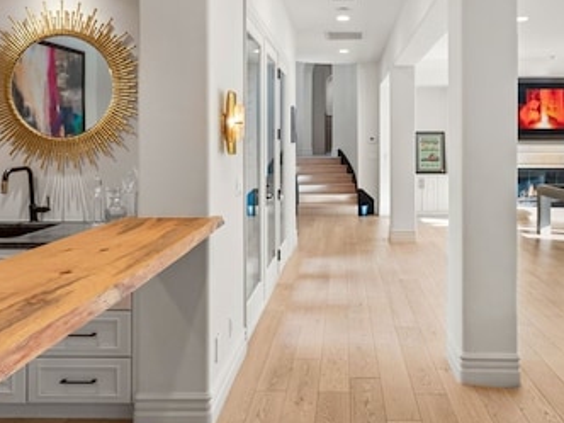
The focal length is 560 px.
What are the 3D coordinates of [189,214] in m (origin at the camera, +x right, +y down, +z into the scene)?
(-0.41, 0.01, 2.64)

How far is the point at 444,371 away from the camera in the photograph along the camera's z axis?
10.8 ft

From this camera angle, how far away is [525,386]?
3.08 meters

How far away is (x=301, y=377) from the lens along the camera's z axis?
130 inches

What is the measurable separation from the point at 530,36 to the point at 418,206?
3.94 m

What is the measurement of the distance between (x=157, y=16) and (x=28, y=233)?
1252mm

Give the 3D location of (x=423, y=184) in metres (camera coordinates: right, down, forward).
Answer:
(2.69, -0.52, 10.48)

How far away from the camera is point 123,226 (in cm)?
247

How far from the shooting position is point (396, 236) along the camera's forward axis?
7675 mm

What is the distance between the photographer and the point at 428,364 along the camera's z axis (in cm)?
341

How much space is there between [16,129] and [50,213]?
480 millimetres

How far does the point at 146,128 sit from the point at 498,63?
187cm

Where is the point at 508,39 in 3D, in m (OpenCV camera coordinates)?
(1.23, -0.93, 2.89)

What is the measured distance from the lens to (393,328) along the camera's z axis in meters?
4.08

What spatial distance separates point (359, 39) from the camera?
764 centimetres

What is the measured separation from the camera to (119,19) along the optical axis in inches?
121

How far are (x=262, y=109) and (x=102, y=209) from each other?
1854 millimetres

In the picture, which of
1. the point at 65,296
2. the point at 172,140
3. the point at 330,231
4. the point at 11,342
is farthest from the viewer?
the point at 330,231

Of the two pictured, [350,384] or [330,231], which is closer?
[350,384]

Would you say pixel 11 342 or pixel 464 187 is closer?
pixel 11 342

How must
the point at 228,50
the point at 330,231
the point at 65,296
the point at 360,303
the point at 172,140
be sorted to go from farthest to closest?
the point at 330,231, the point at 360,303, the point at 228,50, the point at 172,140, the point at 65,296

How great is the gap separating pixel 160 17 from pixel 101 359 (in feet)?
5.26

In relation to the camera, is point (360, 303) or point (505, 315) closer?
point (505, 315)
